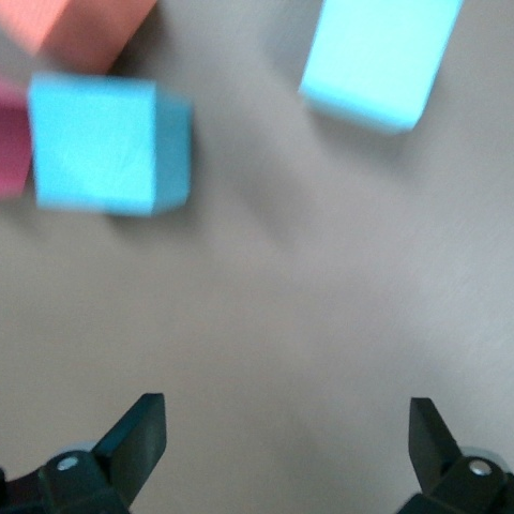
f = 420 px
Lining up the fingers on the purple block at (x=0, y=141) means moving them 7 in left and 5 in up.
To line the gripper up with the bumpy foam light blue cube at (x=111, y=138), it should move 3 in left and 5 in up.
Ignoring sideways offset, the bumpy foam light blue cube at (x=111, y=138) is ahead of the fingertips along the gripper's pointing direction by 2 in.
